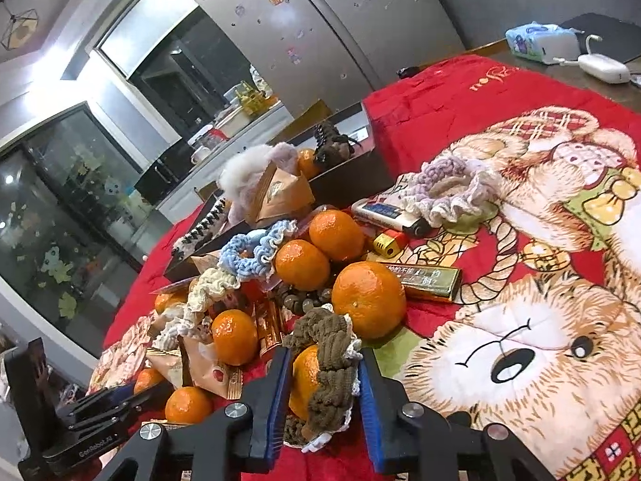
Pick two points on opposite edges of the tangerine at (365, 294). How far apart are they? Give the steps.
Physical size ≈ 3.9 cm
Edges: (342, 270), (396, 326)
Size in pixels = √((396 − 342)² + (326 − 270)²) = 78 px
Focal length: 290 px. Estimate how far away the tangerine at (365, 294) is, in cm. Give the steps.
Depth = focal length × physical size / size in pixels = 290 × 3.9 / 78 = 14.5 cm
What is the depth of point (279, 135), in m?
0.824
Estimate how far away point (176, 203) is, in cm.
193.8
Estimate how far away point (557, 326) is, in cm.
9.4
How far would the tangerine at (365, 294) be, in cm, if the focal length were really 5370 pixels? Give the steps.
Depth = focal length × physical size / size in pixels = 5370 × 3.9 / 78 = 268.5 cm
